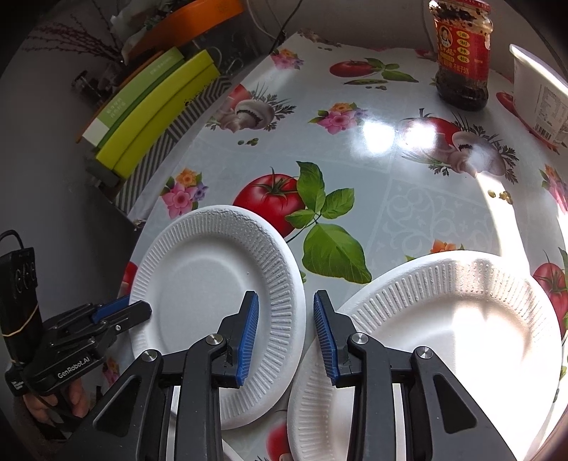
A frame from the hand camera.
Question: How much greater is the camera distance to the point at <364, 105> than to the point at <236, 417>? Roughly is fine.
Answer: 0.08 m

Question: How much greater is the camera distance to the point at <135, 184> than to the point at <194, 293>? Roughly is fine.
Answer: 0.13 m

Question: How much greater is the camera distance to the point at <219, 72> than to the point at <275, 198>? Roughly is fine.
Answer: 0.15 m

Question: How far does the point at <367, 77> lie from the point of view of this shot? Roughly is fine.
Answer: 0.20 m

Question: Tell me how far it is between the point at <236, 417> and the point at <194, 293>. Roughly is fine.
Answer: 0.10 m

